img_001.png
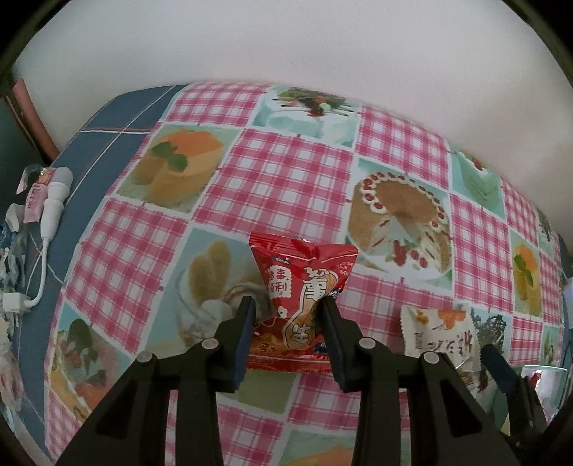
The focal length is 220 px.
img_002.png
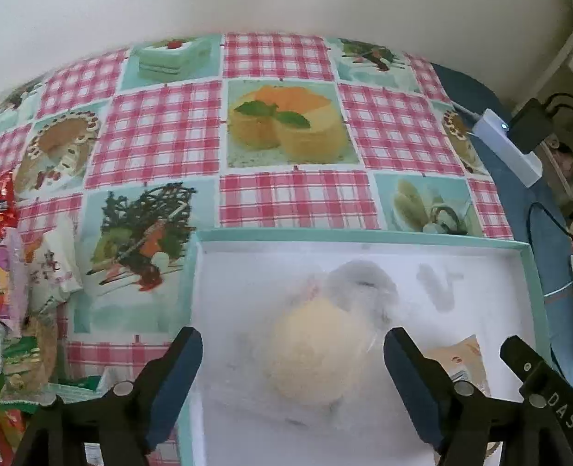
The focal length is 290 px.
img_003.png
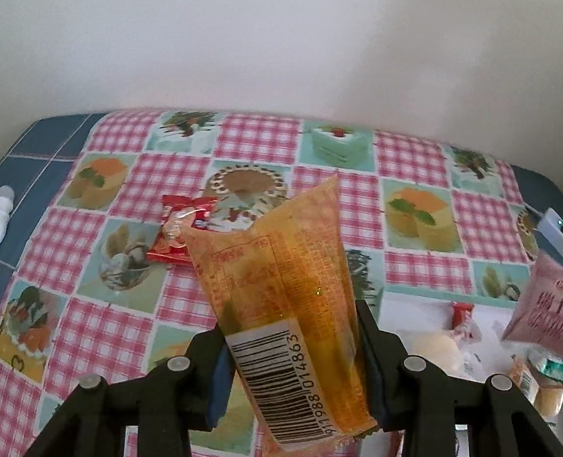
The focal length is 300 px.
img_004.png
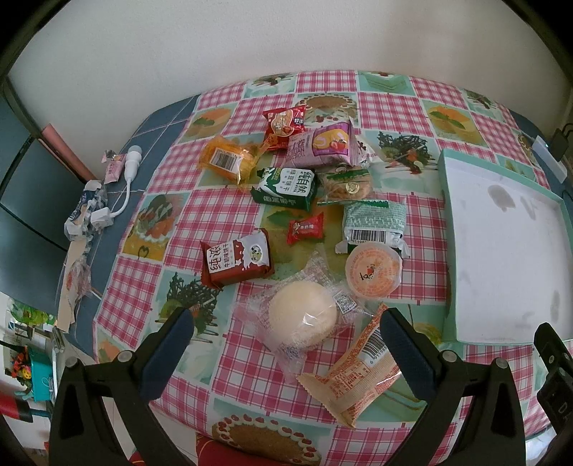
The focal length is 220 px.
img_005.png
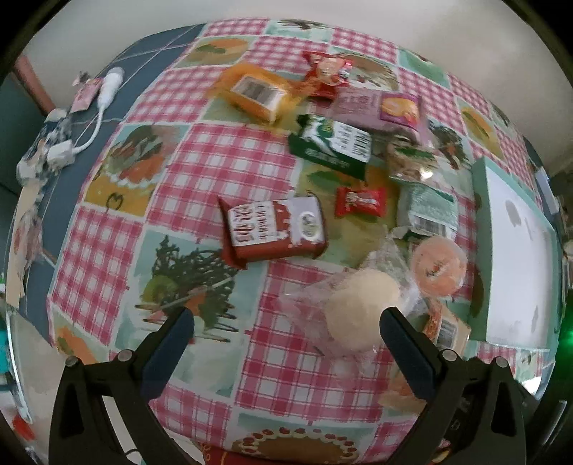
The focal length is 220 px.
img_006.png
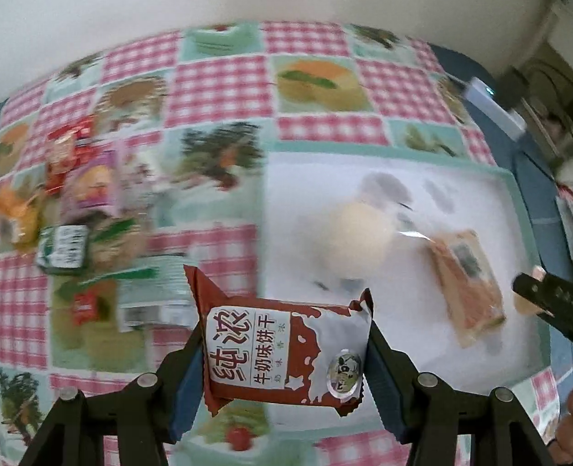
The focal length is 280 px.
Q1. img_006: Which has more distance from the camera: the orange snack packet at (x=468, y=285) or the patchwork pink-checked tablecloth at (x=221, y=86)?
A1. I think the patchwork pink-checked tablecloth.

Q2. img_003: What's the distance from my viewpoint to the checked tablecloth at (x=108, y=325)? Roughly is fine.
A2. 282 mm or so.

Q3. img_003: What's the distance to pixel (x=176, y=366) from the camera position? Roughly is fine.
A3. Depth: 79 mm.

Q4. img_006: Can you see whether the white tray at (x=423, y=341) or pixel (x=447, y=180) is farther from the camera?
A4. My answer is pixel (x=447, y=180).

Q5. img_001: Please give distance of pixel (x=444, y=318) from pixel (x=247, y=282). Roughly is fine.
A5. Best guess: 158 mm.

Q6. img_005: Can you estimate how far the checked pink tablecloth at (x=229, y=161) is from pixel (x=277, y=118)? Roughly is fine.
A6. It comes to 62 mm.

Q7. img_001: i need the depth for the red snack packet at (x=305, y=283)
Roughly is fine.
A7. Roughly 107 mm from the viewpoint.

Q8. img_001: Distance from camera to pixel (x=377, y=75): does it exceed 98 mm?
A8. yes

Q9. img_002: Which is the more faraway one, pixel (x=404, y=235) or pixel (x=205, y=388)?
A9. That's pixel (x=404, y=235).

